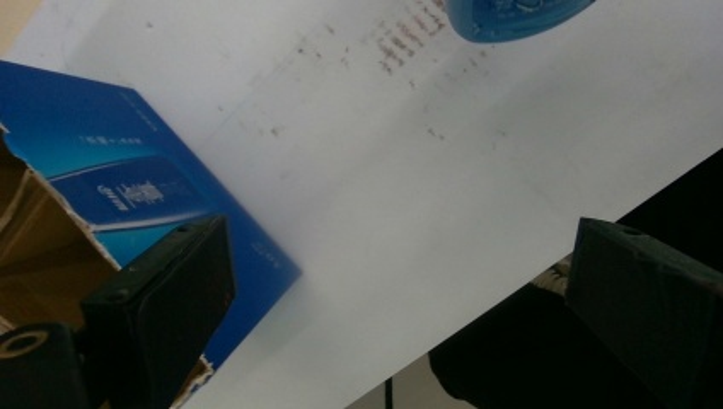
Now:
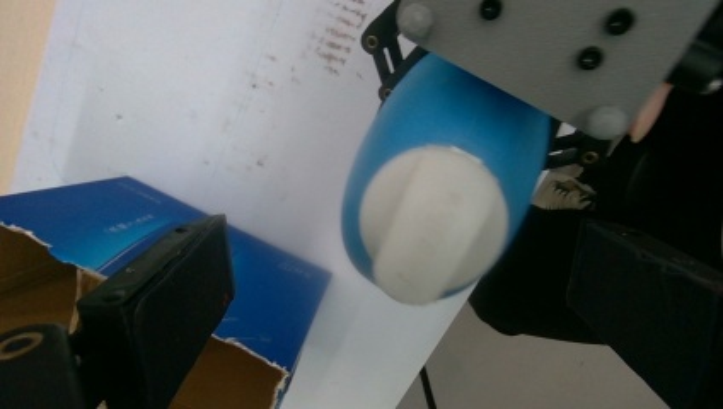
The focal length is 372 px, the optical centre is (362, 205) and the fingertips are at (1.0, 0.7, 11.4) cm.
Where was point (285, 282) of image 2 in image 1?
[253, 262]
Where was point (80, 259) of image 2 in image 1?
[36, 160]
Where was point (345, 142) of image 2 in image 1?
[370, 145]
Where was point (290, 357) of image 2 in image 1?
[224, 351]
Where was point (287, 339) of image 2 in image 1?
[230, 330]
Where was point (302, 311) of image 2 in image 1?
[258, 300]
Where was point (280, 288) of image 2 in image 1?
[243, 270]
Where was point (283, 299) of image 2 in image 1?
[242, 282]
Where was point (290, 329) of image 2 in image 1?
[240, 318]
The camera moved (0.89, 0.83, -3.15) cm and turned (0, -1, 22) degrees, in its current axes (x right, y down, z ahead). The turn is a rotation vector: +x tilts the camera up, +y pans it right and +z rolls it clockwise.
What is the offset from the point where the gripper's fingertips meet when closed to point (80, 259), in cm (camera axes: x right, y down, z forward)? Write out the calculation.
Match in image 1: (36, 160)
Lens distortion: small
With the camera's turn undone = (36, 160) rotated by (0, 1, -22) degrees = (54, 283)
Shift in x = 54 - 80 = -26 px
Pixels from centre = 54 - 362 = -308 px
Depth = (focal length · move right - pixels from centre · move ahead) / shift = (372 · 0.89 - (-308) · (-3.15)) / (-26) = (331.08 - 970.2) / (-26) = -639.12 / (-26) = 24.6 cm
Right of the camera ≈ -18.8 cm
Down from the camera ≈ 3.7 cm
From the fingertips = (right, down, depth) - fingertips = (-18.8, 3.7, 24.6) - (1.0, 0.7, 11.4) = (-19.8, 3.0, 13.2) cm
Would closing now pinch that exact spot? no
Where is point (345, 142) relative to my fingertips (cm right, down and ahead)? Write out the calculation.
Match in image 1: (370, 145)
Lens distortion: small
With the camera's turn undone = (370, 145) rotated by (0, 1, -22) degrees = (353, 145)
Shift in x = 353 - 345 = 8 px, too small to triangulate
Estimated depth ≈ 36.9 cm
Right of the camera = (x - centre x) · depth / focal length = (345 - 362) · 36.9 / 372 = -1.7 cm
Down from the camera = (y - centre y) · depth / focal length = (142 - 205) · 36.9 / 372 = -6.2 cm
From the fingertips = (right, down, depth) - fingertips = (-1.7, -6.2, 36.9) - (1.0, 0.7, 11.4) = (-2.7, -6.9, 25.5) cm
Would closing now pinch that exact spot? no
